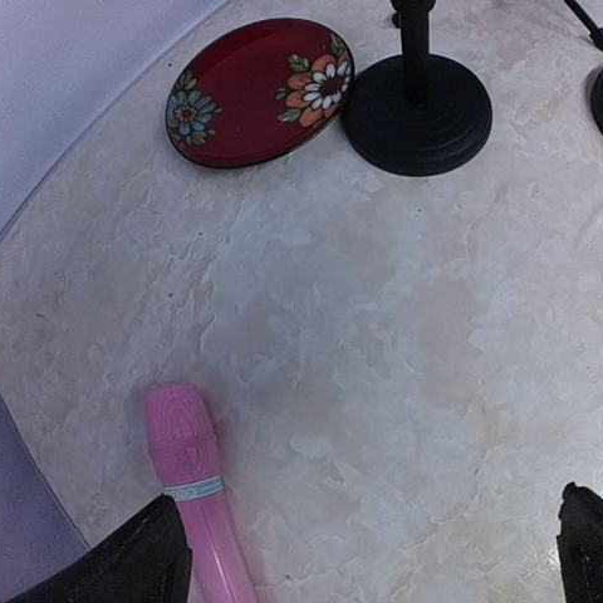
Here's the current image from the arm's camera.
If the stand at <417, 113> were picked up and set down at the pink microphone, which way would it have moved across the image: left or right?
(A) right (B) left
(B) left
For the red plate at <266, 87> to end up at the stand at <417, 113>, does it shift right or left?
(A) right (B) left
(A) right
